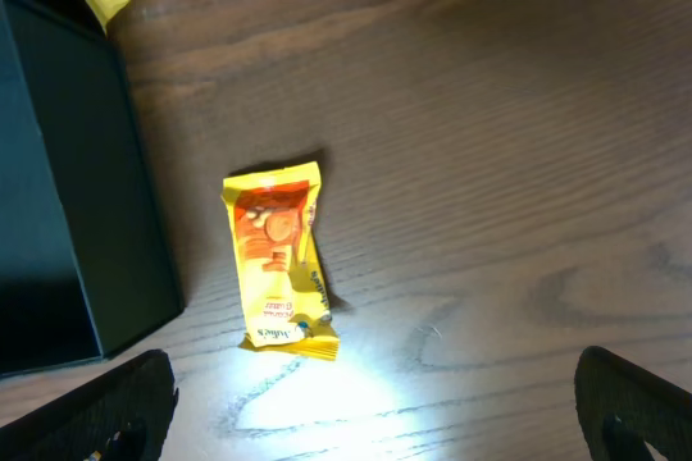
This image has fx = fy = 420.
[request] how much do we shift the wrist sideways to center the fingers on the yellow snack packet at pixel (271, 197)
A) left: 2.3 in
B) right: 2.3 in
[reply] A
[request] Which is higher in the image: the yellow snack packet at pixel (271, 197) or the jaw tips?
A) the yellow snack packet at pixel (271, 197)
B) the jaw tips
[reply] A
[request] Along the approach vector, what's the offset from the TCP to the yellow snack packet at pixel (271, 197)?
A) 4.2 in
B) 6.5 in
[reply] B
